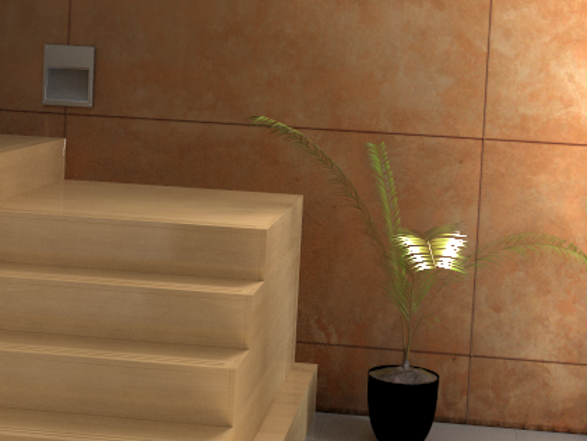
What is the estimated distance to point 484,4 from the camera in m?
5.09

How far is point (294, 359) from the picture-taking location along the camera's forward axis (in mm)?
5386

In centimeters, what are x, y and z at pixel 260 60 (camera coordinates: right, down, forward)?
(-14, -68, 525)

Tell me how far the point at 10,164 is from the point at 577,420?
2.56 m

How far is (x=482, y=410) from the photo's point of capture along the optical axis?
17.5ft

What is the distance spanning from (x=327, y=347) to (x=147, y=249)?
1267 mm

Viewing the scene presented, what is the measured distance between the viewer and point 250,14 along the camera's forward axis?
17.1 feet

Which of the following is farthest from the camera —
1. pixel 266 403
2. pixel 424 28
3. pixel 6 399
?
pixel 424 28

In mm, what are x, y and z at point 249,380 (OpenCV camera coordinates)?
(-144, 521, 4168)

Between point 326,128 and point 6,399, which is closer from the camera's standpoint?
point 6,399

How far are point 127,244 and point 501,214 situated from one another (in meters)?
1.66

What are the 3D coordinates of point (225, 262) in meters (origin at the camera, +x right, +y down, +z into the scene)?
(-0.24, 0.14, 4.35)

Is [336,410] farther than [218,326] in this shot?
Yes

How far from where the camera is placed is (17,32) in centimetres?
537

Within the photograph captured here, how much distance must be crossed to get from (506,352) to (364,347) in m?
0.60

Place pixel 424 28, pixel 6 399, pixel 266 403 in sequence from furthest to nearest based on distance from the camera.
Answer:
pixel 424 28
pixel 266 403
pixel 6 399

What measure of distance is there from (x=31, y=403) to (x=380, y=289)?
5.92 feet

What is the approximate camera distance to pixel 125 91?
534 centimetres

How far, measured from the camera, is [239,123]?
529 centimetres

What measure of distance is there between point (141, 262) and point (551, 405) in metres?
1.95

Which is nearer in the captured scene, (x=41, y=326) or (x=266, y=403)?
(x=41, y=326)

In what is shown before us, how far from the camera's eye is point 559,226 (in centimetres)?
518

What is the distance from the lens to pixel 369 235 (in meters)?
5.29
